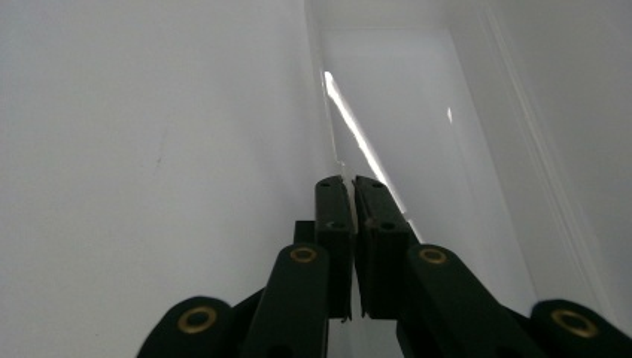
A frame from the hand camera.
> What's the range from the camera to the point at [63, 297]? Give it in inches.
4.1 inches
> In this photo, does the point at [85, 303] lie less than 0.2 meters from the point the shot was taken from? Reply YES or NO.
YES
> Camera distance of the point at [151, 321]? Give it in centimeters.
10.4 centimeters
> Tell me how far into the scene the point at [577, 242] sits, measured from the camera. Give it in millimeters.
103 millimeters
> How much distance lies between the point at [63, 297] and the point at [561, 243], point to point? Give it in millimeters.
162 millimeters
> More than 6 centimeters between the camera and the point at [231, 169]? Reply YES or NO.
YES
